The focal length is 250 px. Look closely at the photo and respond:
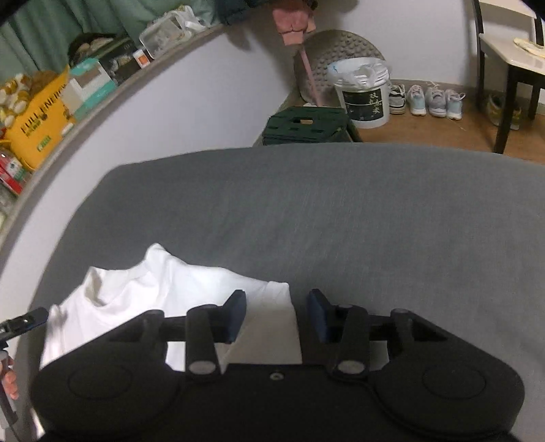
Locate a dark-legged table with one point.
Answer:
[511,68]

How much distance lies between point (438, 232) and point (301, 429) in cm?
16.5

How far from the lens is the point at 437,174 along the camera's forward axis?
0.594 feet

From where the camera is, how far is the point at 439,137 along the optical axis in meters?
0.851

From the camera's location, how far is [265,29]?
36.87 inches

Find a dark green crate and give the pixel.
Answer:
(307, 124)

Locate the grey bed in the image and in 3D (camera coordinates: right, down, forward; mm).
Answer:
(341, 211), at (50, -22, 197)

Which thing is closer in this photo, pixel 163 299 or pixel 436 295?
pixel 436 295

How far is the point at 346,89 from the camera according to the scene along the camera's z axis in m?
0.887

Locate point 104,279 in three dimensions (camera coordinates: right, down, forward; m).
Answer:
(-0.218, 0.051, 0.265)

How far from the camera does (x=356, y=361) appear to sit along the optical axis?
0.195ft

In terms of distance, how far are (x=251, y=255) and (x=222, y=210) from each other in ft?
0.229

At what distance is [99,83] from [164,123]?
362 millimetres

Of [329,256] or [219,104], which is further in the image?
[219,104]

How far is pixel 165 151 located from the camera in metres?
0.722

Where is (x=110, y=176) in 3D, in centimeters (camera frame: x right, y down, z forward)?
(-38.0, -14.3, 48.1)

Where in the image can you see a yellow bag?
(37, 126)

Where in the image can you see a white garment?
(164, 292)

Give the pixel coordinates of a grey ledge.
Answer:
(104,104)

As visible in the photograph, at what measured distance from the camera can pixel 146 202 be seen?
0.327 meters

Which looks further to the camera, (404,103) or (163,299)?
(404,103)

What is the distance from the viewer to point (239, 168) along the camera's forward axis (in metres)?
0.281

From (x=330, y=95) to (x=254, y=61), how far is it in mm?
427
